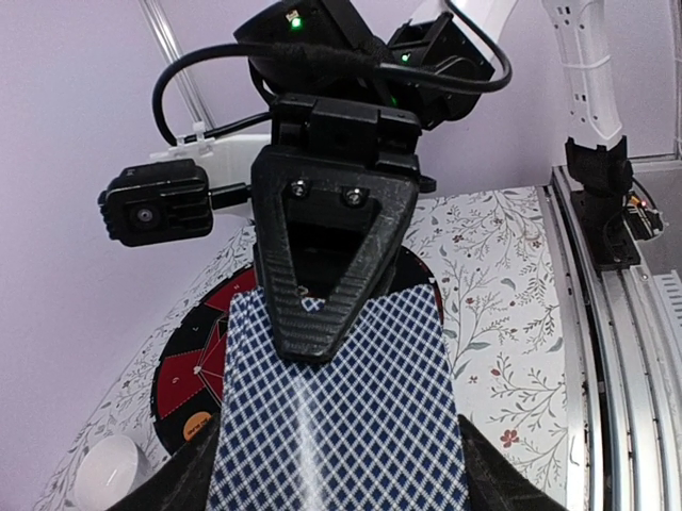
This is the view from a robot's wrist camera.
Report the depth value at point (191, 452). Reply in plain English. About 2.8 inches.
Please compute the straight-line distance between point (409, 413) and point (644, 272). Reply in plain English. Best guess: 18.0 inches.
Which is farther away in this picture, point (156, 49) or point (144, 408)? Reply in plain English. I think point (156, 49).
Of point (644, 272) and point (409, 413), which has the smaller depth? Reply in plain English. That would be point (409, 413).
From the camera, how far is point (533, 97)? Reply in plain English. That's 22.2 inches.
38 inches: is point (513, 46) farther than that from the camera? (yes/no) No
